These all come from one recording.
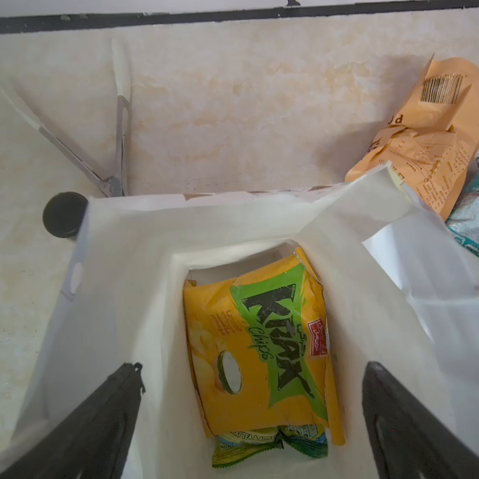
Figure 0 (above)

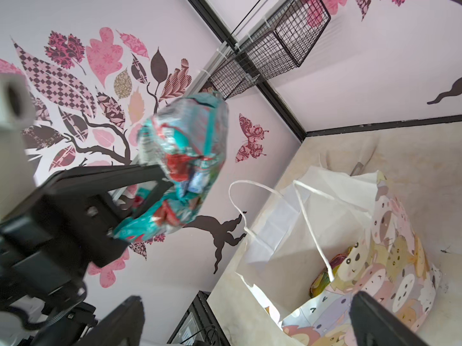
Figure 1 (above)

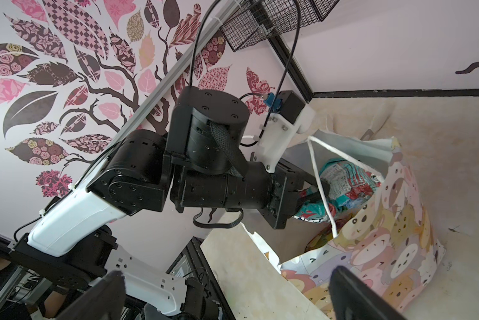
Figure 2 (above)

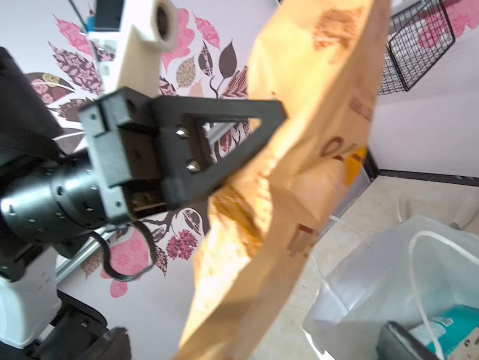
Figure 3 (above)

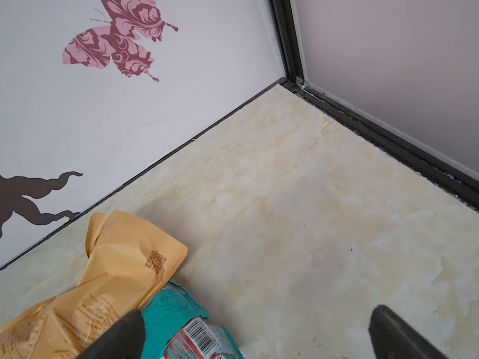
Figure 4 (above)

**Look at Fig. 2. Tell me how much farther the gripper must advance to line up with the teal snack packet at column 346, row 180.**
16.5 cm.

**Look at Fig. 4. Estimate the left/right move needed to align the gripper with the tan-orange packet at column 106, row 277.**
Left 16.8 cm.

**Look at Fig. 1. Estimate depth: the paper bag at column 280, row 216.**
35.6 cm.

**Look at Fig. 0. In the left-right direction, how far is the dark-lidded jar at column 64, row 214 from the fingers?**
Left 16.5 cm.

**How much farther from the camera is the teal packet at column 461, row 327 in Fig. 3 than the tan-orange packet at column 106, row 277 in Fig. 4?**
6.3 cm.

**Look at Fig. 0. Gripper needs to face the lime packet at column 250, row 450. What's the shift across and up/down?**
Right 0.4 cm, then down 23.7 cm.

